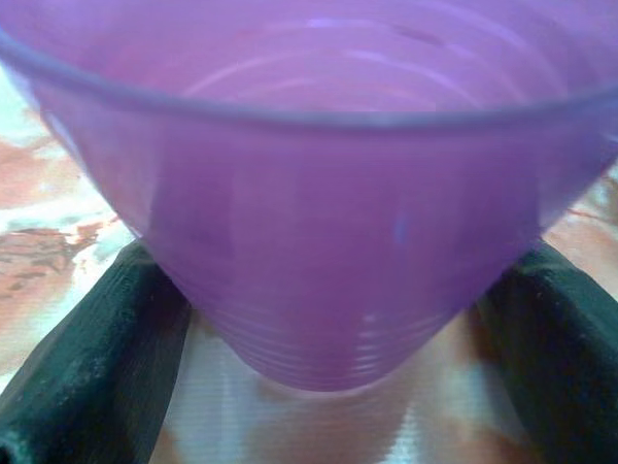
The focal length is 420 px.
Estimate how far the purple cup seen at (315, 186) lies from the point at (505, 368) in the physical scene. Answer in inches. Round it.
2 inches
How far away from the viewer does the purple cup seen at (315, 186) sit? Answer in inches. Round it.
2 inches
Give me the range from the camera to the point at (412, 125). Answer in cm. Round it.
5 centimeters
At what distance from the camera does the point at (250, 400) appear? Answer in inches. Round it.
4 inches
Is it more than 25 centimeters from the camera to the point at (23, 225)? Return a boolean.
false
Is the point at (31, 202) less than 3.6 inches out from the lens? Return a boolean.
false
